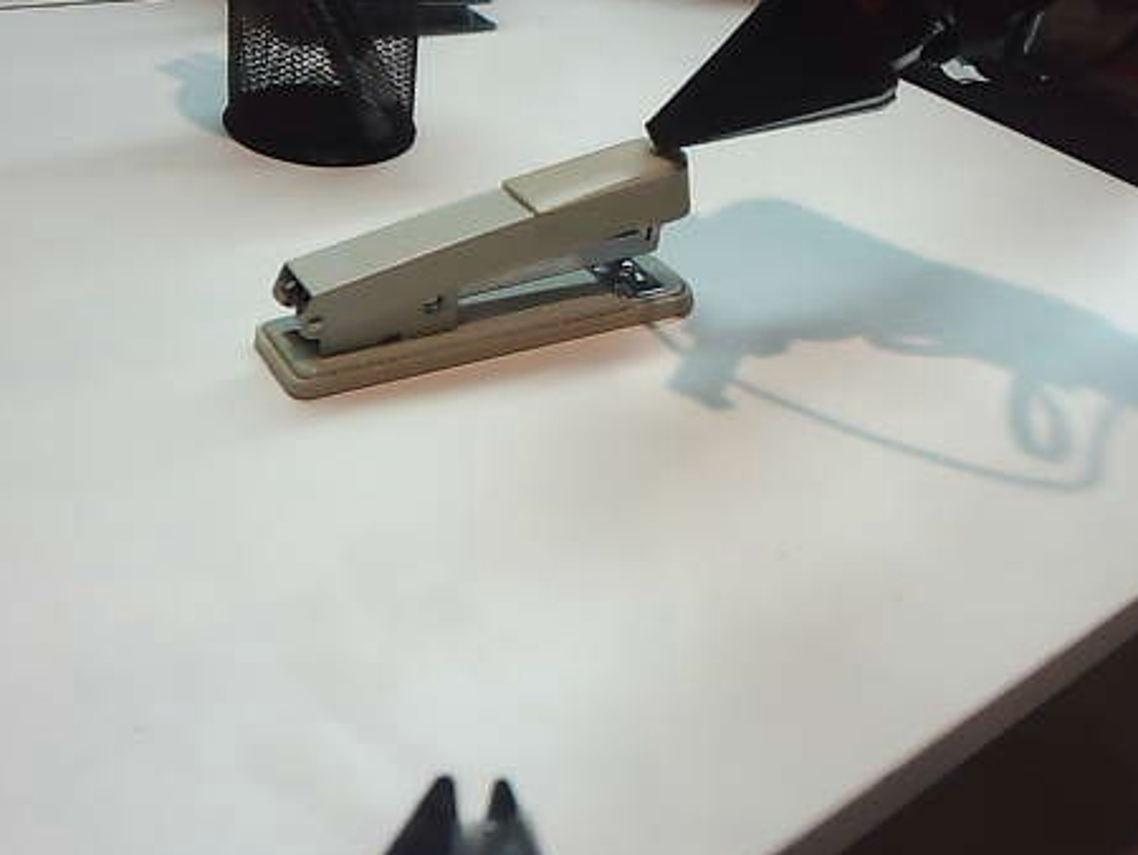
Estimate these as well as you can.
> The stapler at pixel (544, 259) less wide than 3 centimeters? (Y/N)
N
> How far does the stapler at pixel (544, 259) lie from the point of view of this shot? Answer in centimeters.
It's about 38.1 centimeters away.
